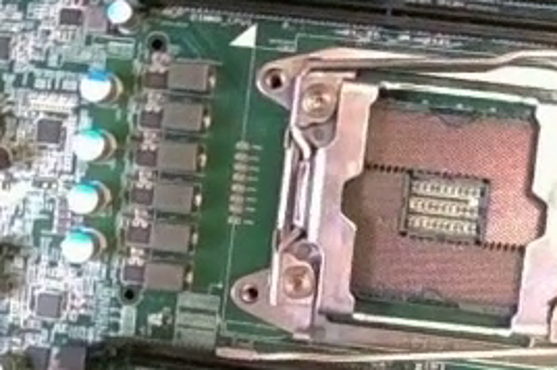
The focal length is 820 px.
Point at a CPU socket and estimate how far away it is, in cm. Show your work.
Position in the image: (447, 194)
Endpoints: (429, 351), (453, 69)
Span in the image = sqrt((453 - 429)^2 + (351 - 69)^2) = 283 px
True span ≈ 7.2 cm
Distance from the camera = focal length * true span / span in the image = 820 * 7.2 / 283 = 20.9 cm
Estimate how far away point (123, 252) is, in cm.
21.6
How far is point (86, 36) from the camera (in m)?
0.216
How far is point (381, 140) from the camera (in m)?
0.208
